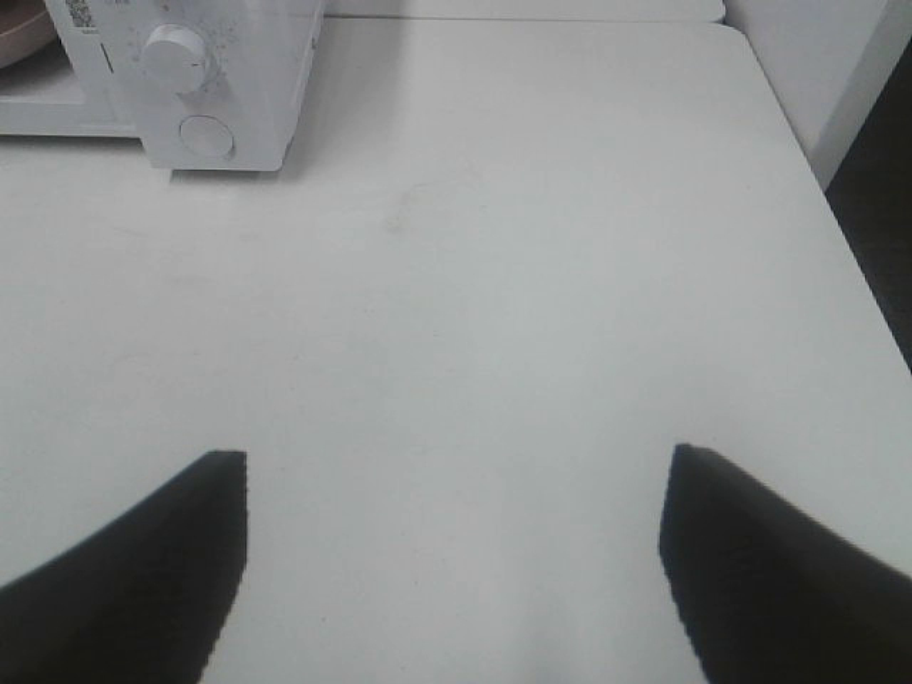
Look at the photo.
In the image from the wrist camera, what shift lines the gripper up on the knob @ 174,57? 0.160 m to the left / 0.062 m up
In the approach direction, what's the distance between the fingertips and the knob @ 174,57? 0.355 m
